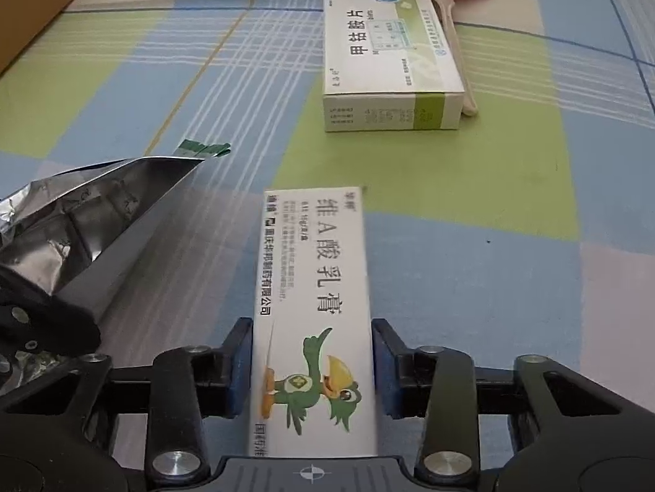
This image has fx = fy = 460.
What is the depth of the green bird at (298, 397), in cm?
12.7
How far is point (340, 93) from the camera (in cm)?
21.9
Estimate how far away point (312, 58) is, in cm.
27.9
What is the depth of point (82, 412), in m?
0.07
